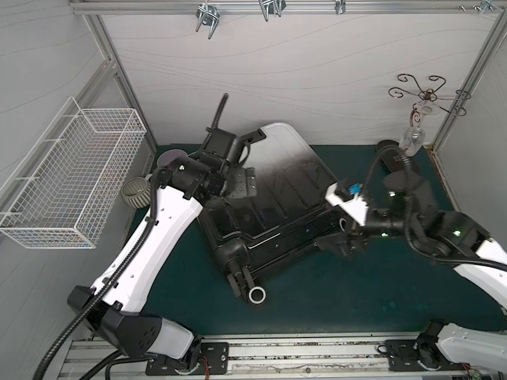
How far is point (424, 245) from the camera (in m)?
0.472
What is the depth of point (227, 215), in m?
0.763
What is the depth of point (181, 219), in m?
0.448
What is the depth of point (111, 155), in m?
0.666
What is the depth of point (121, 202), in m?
1.006
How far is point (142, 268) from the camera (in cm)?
41.5
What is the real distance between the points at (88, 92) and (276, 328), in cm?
83.1
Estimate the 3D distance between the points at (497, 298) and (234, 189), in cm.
49.1
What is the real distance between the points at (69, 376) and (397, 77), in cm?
126.1
